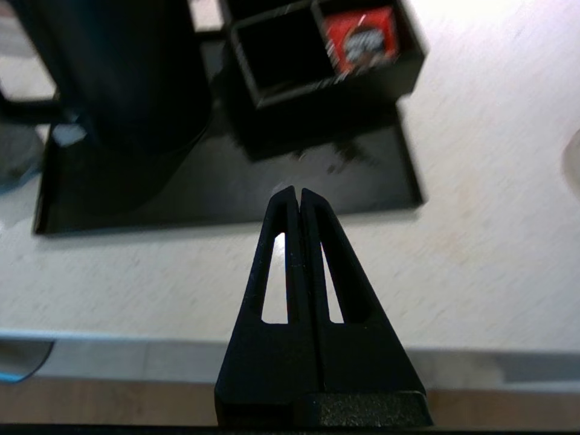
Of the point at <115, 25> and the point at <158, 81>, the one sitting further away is the point at <158, 81>.
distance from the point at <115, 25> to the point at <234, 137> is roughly 6.7 inches
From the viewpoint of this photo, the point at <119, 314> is 13.2 inches away.
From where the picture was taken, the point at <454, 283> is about 14.5 inches away.
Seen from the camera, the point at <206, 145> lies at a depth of 15.9 inches.
